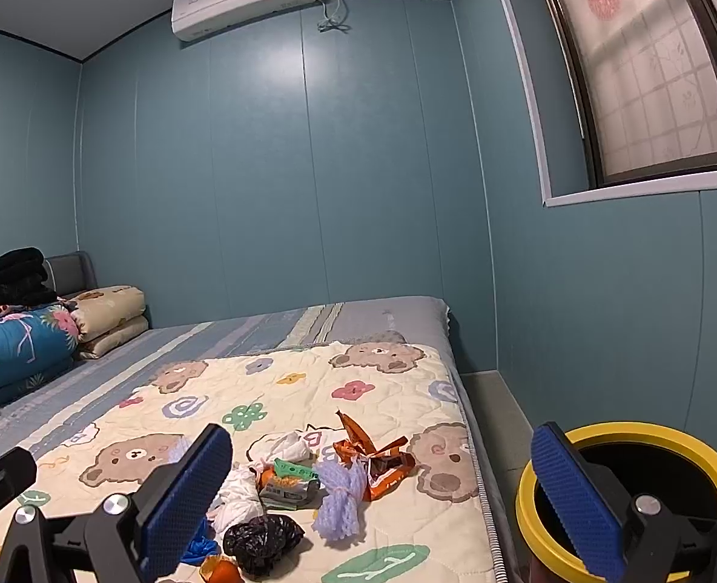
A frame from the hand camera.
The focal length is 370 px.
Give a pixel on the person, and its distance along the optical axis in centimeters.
Can't see any person.

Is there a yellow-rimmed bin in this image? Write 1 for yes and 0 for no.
1

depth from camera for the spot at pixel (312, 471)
Approximately 44.5 centimetres.

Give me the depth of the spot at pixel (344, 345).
Approximately 99.1 centimetres.

